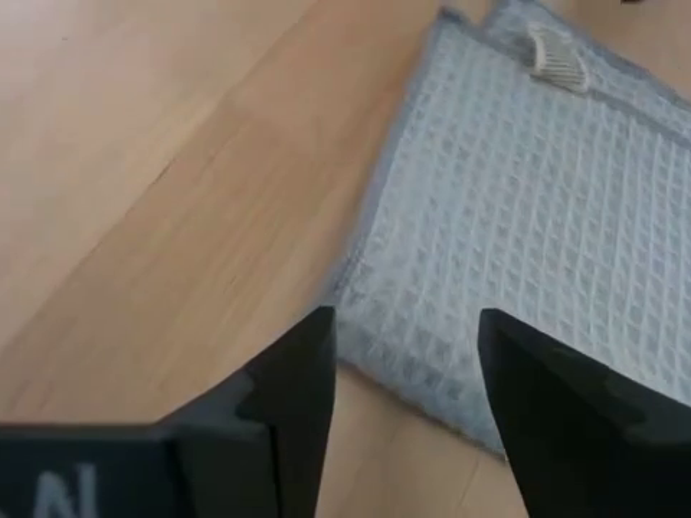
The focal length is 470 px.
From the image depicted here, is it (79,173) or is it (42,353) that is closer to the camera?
(42,353)

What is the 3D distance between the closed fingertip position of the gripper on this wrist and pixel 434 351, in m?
0.034

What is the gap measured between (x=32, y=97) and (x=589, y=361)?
165mm

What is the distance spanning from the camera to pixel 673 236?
0.178 metres

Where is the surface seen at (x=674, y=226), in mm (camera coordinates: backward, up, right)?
(-180, 13, 129)

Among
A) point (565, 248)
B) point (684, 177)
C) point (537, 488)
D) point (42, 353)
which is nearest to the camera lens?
point (537, 488)

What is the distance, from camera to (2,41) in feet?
0.488

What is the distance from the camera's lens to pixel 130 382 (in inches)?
4.68

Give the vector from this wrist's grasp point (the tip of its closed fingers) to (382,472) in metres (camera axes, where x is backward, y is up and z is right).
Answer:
(-0.014, -0.037, -0.003)

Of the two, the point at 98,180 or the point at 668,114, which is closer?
the point at 98,180

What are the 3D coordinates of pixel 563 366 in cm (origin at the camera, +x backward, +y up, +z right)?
(-7.5, -1.7, 3.5)

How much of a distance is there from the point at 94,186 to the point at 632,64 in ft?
0.757

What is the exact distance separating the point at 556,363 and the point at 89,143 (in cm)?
13.9

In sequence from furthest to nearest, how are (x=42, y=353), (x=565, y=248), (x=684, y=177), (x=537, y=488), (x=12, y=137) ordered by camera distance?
(x=684, y=177) > (x=565, y=248) > (x=12, y=137) > (x=42, y=353) > (x=537, y=488)

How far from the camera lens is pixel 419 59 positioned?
185 millimetres

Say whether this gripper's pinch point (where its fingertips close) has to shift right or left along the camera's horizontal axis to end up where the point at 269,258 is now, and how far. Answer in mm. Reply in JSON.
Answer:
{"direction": "left", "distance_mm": 35}

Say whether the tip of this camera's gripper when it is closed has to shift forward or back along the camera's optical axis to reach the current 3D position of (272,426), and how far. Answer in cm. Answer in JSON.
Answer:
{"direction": "back", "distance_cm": 4.4}

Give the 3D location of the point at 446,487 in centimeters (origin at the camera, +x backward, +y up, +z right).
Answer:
(-12.5, -6.2, 2.7)

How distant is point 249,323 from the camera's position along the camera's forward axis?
0.430ft

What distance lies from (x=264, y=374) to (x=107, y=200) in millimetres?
91

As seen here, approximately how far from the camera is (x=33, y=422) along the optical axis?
0.111 m

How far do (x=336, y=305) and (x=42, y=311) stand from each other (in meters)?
0.077

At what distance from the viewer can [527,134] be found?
0.597ft

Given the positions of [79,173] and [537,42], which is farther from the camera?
[537,42]

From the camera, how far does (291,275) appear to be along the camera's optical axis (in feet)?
0.456

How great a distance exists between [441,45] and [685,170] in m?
0.116

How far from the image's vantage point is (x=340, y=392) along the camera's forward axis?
0.422 feet
